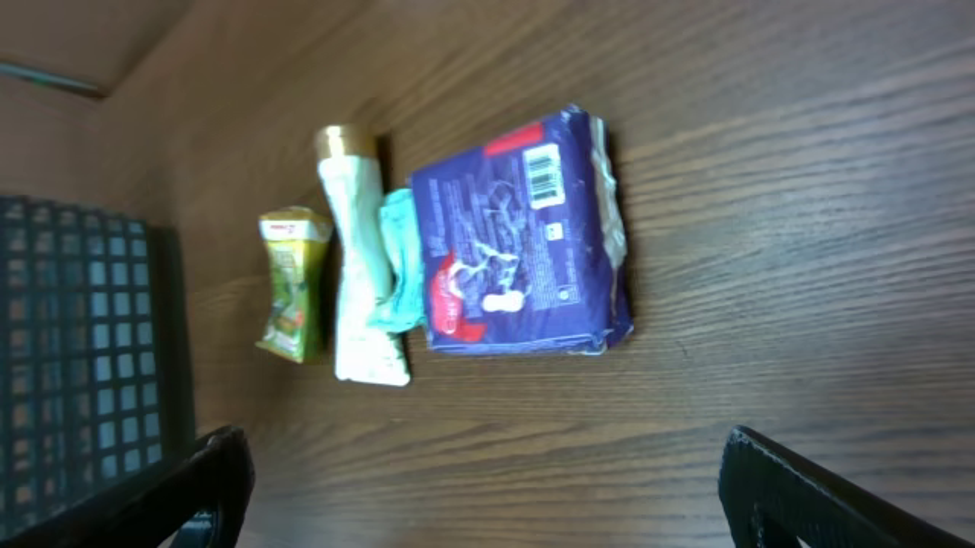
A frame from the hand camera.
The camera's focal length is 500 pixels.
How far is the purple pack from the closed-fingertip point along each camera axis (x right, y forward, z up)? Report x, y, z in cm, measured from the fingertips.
(2.3, 18.0, 5.4)
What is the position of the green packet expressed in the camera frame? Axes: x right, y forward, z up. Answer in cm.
(-16.1, 42.5, 3.7)
